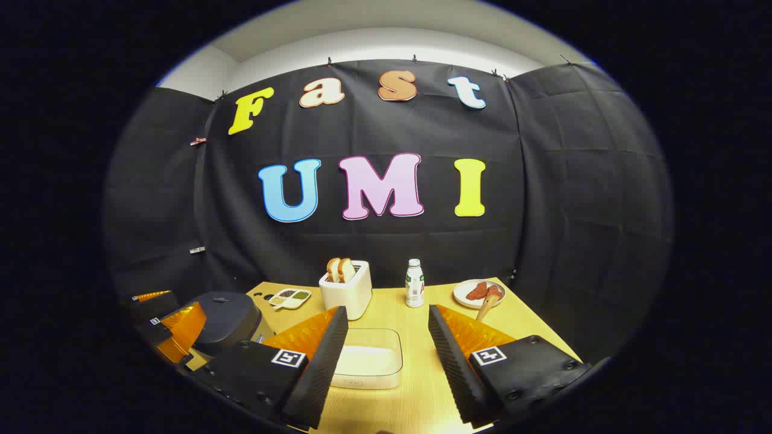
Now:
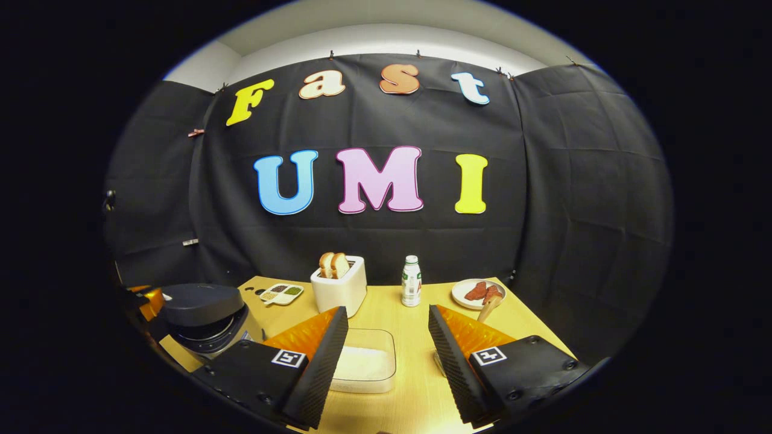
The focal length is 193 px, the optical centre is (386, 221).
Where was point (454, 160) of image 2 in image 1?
[453, 164]
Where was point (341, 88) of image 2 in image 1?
[341, 96]
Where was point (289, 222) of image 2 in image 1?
[294, 229]
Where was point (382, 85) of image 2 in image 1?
[380, 92]
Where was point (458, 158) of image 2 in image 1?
[457, 163]
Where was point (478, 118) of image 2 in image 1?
[475, 122]
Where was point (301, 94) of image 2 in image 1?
[302, 102]
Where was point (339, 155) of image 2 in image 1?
[341, 164]
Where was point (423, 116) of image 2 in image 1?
[421, 123]
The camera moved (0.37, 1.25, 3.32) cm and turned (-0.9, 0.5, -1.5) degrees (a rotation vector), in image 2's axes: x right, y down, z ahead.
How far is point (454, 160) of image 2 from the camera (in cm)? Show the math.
In image 1: (453, 164)
Lens distortion: too large to triangulate
Depth ≈ 81.8 cm
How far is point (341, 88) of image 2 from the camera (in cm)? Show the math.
In image 1: (341, 96)
Lens distortion: too large to triangulate
Depth ≈ 71.9 cm
